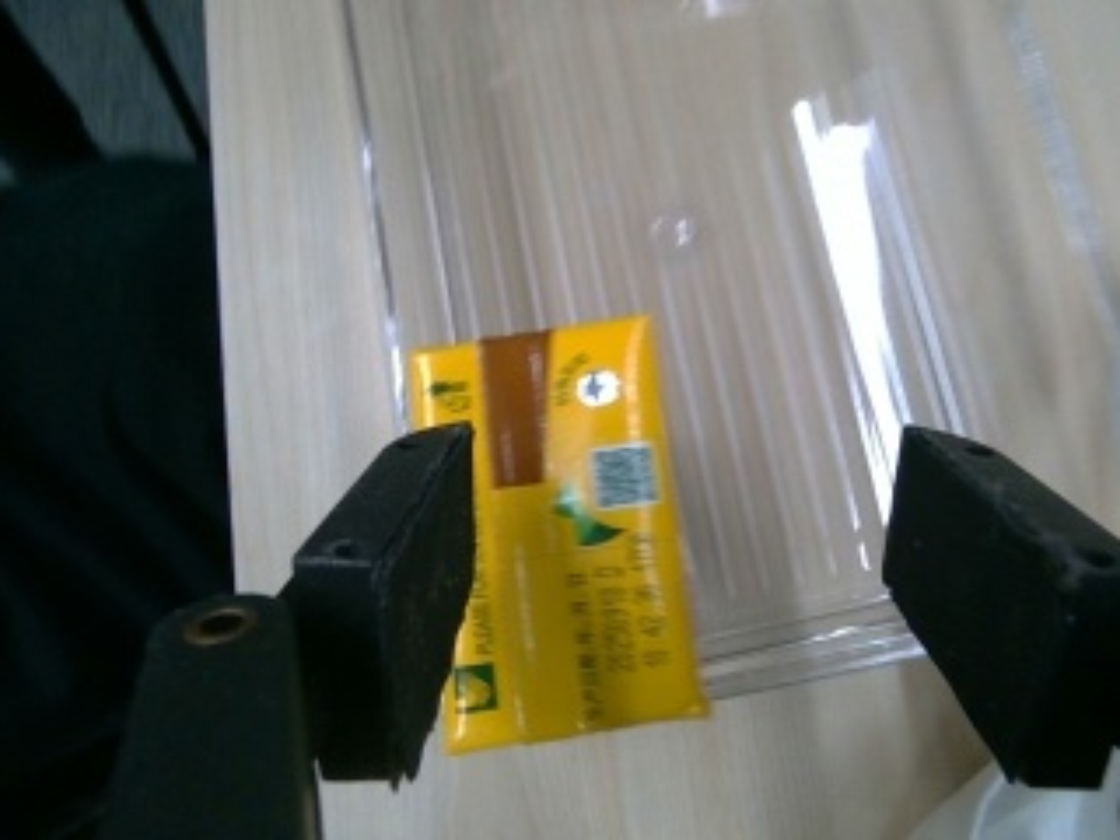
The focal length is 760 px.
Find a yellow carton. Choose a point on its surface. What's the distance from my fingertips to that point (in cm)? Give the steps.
Where the fingertips would meet: pixel (668, 464), depth ~ 11.2 cm
Yellow carton: pixel (575, 649), depth ~ 12.0 cm
Ahead = object depth - fingertip depth = 12.0 - 11.2 = 0.8 cm
Right of the fingertips ~ -1.4 cm
Down from the fingertips ~ 3.0 cm
Straight-line distance = sqrt(ahead**2 + right**2 + down**2) = sqrt(0.8**2 + (-1.4)**2 + 3.0**2) = 3.4 cm
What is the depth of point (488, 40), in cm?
25.1
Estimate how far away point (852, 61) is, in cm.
25.8
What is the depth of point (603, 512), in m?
0.121
